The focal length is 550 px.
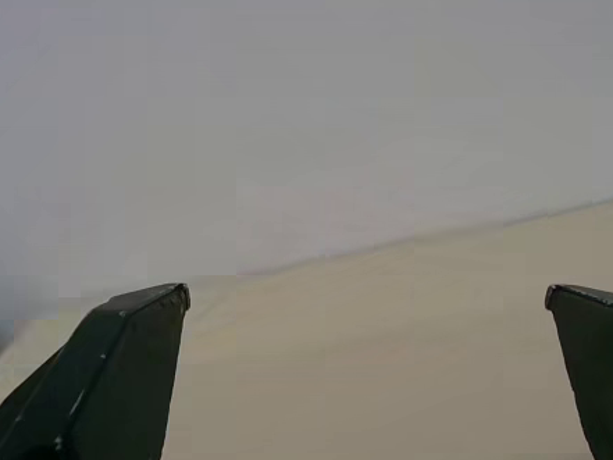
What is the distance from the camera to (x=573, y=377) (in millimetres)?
94

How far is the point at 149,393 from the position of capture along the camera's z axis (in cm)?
8.3

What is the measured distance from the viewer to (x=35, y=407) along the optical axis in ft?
0.206

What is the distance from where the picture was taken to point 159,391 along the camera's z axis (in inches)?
3.48

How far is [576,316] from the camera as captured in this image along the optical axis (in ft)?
0.308

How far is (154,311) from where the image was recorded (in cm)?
8.6

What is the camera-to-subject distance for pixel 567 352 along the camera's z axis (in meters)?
0.096
